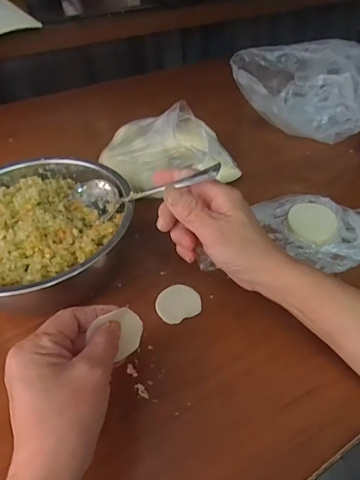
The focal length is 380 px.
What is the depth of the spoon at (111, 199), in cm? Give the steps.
Opposite edges: (73, 194), (218, 175)
Actual span across the line of sight ≈ 14.2 cm
Apparent span = sqrt((218 - 73)^2 + (194 - 175)^2) = 146 px
Distance from the camera = focal length * actual span / apparent span = 380 * 14.2 / 146 = 37.0 cm
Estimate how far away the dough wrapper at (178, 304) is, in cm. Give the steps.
Opposite edges: (154, 304), (201, 304)
Actual span across the line of sight ≈ 4.8 cm
Apparent span = 201 - 154 = 47 px
Distance from the camera = focal length * actual span / apparent span = 380 * 4.8 / 47 = 38.8 cm
